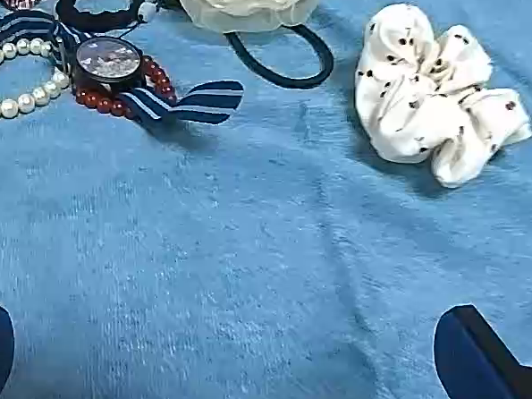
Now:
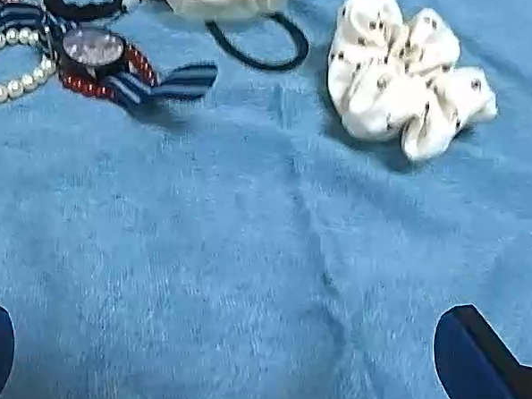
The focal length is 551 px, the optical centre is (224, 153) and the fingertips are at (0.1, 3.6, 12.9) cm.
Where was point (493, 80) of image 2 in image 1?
[525, 100]
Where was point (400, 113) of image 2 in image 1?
[433, 135]
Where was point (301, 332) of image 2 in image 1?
[331, 372]
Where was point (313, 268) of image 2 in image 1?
[343, 303]
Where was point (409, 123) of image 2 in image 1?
[443, 146]
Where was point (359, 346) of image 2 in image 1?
[393, 389]
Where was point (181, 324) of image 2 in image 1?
[203, 362]
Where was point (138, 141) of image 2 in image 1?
[156, 162]
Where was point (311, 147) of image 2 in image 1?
[339, 170]
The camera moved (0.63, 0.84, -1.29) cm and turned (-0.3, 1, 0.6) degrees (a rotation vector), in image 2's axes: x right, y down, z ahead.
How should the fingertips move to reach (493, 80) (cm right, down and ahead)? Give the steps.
Same point in image 1: (525, 100)
Lens distortion: too large to triangulate
Estimated depth ≈ 29.7 cm
Right of the camera ≈ 15.9 cm
Down from the camera ≈ -4.3 cm
From the fingertips = (right, down, depth) - fingertips = (15.9, -4.3, 29.7) - (0.1, 3.6, 12.9) = (15.8, -7.9, 16.8) cm
Between the fingers? no
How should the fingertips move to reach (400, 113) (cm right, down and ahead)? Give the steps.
Same point in image 1: (433, 135)
Lens distortion: too large to triangulate
Estimated depth ≈ 23.5 cm
Right of the camera ≈ 7.8 cm
Down from the camera ≈ -1.8 cm
From the fingertips = (right, down, depth) - fingertips = (7.8, -1.8, 23.5) - (0.1, 3.6, 12.9) = (7.7, -5.4, 10.6) cm
Between the fingers? no
